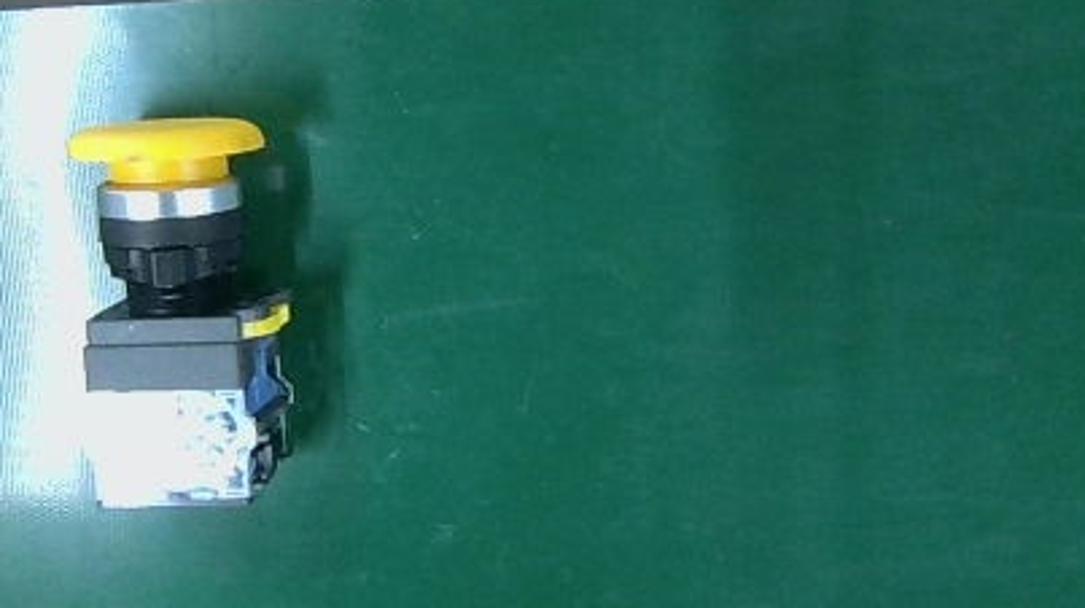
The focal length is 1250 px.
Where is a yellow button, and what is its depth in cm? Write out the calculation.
Position in the image: (149, 154)
Edges: (71, 152), (249, 152)
Size in pixels = 249 − 71 = 178 px
Actual size ≈ 3.6 cm
Depth = focal length × actual size ÷ size in pixels = 1250 × 3.6 ÷ 178 = 25.3 cm
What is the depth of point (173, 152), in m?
0.256
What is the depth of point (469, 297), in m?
0.277
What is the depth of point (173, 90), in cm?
27.7
